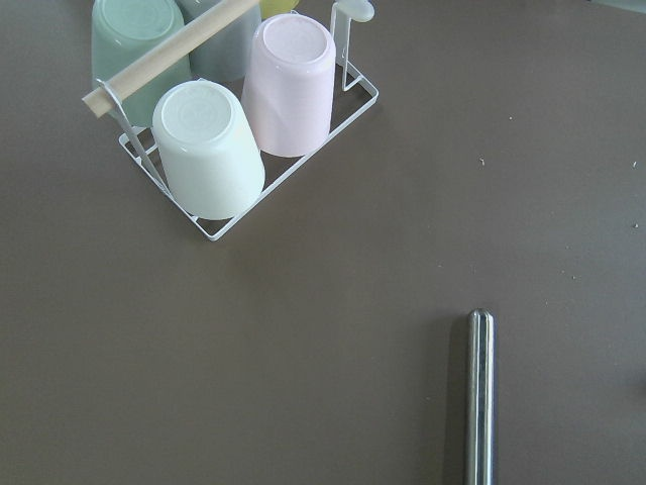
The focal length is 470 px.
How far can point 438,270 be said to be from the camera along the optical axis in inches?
18.15

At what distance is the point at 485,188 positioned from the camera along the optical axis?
48.7cm

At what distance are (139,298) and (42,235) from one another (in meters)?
0.11

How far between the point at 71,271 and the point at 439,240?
346mm

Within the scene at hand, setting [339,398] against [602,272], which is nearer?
[339,398]

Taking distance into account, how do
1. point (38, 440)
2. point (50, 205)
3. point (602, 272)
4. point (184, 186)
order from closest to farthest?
point (184, 186)
point (38, 440)
point (50, 205)
point (602, 272)

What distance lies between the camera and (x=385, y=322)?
1.453ft

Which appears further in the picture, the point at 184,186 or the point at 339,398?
the point at 339,398

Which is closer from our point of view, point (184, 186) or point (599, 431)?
point (184, 186)

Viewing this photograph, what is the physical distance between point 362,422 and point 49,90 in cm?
43.5

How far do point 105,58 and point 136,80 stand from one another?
0.166 ft

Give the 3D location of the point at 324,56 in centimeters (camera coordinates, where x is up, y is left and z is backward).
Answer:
(12.8, -0.1, -31.7)

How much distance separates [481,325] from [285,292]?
0.18m

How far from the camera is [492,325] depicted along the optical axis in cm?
43.5

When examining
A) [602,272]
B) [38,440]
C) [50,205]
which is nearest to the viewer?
[38,440]

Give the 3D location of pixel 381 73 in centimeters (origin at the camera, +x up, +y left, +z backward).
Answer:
(18.4, -6.2, -50.4)

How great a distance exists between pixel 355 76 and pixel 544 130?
21.4 centimetres

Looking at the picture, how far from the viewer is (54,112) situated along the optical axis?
453 millimetres

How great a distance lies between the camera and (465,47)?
1.717 feet

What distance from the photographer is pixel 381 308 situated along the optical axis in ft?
1.46

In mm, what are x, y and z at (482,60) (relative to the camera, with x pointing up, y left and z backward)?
(206, -177, -522)

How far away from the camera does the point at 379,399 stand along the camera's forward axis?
426 mm

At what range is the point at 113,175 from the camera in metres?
0.45
